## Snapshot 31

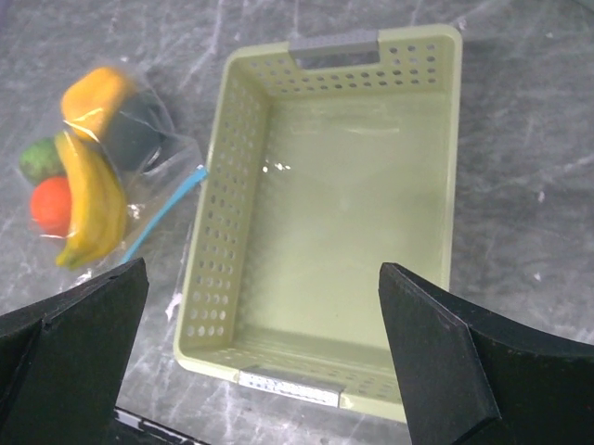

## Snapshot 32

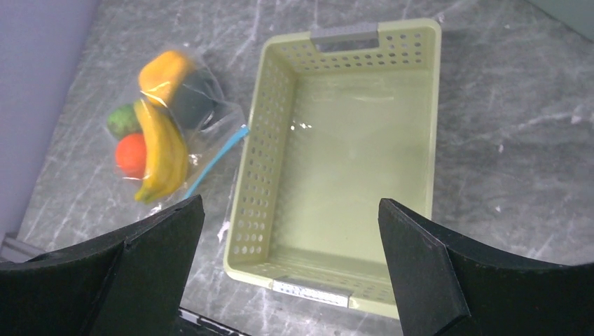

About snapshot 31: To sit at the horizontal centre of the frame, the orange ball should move right.
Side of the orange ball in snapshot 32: left.
